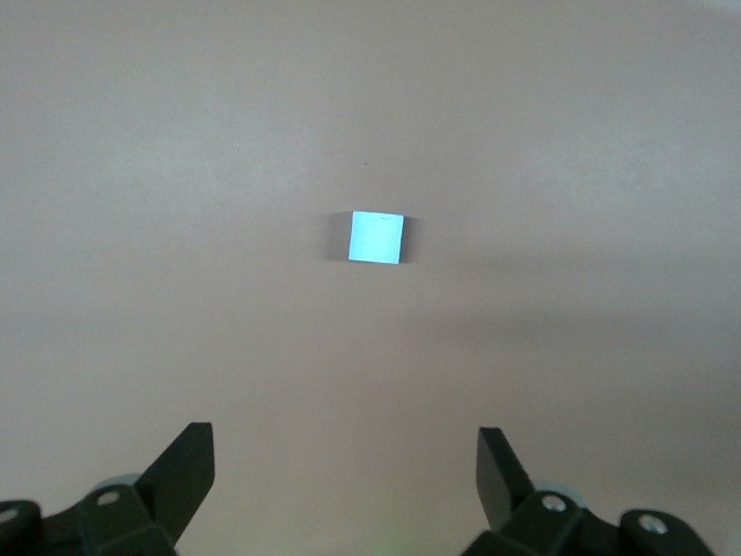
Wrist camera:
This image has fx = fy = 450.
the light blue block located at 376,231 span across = 2.4 in.
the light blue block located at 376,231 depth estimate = 21.4 in.
